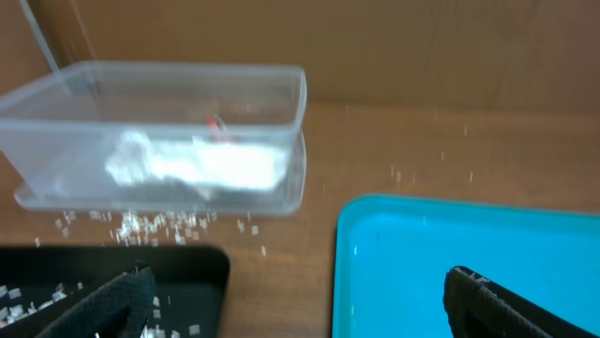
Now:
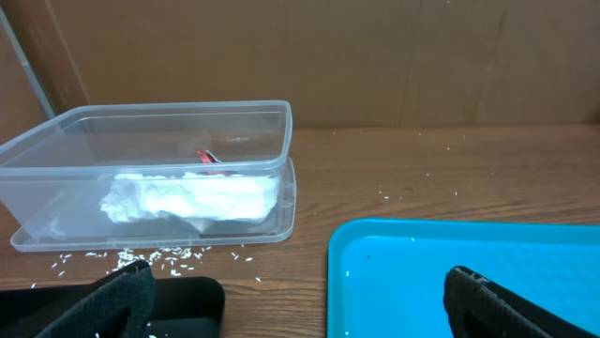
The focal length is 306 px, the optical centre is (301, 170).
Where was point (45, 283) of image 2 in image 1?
[48, 240]
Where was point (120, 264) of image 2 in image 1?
[124, 226]
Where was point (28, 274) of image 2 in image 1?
[31, 230]
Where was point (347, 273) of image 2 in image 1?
[355, 252]
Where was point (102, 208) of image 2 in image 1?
[107, 168]
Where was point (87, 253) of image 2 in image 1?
[91, 212]
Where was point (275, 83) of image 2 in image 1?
[289, 51]
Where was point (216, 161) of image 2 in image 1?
[225, 128]
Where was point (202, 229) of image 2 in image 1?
[208, 197]
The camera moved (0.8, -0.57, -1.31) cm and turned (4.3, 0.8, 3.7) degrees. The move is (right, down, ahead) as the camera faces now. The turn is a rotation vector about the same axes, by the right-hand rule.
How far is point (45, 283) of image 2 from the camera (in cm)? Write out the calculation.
Same point in image 1: (48, 240)
Lens distortion: small
With the camera's turn undone = (48, 240) rotated by (-4.3, -0.8, -3.7) degrees = (41, 283)
Disparity in x = 41 - 45 = -4 px, too small to triangulate
Estimated depth: about 30.3 cm
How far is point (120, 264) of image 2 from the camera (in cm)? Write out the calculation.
Same point in image 1: (124, 226)
Lens distortion: small
With the camera's turn undone = (124, 226) rotated by (-4.3, -0.8, -3.7) degrees = (120, 263)
Disparity in y = 263 - 264 = -1 px, too small to triangulate
Estimated depth: about 32.2 cm
